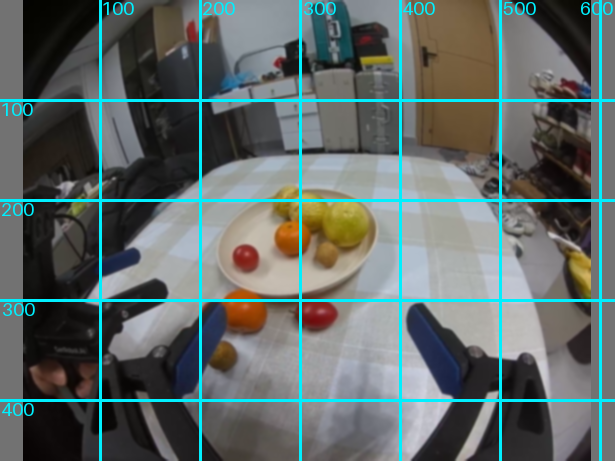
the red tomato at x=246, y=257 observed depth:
26.9cm
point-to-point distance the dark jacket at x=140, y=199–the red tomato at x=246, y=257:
78.4cm
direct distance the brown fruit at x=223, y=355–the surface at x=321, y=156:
57.0cm
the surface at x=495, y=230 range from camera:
29.1cm
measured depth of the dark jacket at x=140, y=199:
66.9cm
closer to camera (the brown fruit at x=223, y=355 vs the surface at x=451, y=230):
the brown fruit at x=223, y=355
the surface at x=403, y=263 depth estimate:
26.8cm
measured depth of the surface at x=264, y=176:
54.4cm
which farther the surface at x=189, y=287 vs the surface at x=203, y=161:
the surface at x=203, y=161
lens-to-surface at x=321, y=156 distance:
60.2cm
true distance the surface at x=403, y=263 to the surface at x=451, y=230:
12.0cm
